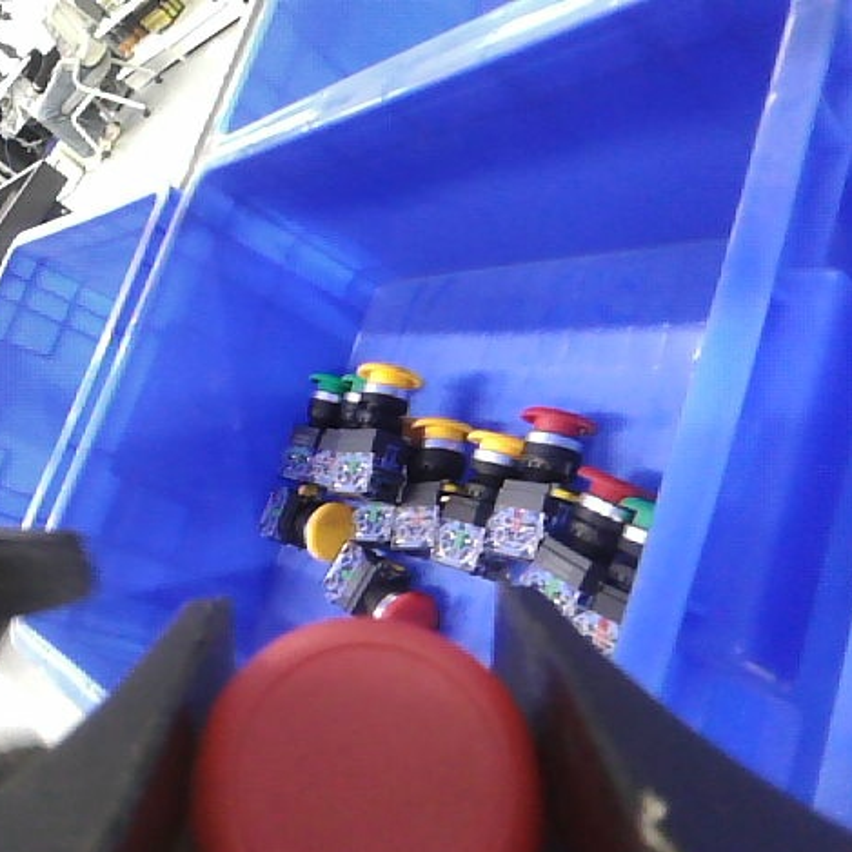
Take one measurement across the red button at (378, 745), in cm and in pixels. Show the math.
Actual size ≈ 3.4 cm
Edges: (202, 745), (533, 745)
Apparent size = 533 - 202 = 331 px
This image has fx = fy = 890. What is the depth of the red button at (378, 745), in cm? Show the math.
Distance from the camera = focal length * actual size / apparent size = 890 * 3.4 / 331 = 9.1 cm
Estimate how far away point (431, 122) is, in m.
0.429
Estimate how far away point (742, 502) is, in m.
0.224
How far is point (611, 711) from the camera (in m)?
0.082
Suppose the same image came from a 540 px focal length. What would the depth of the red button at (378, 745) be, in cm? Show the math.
Distance from the camera = focal length * actual size / apparent size = 540 * 3.4 / 331 = 5.5 cm
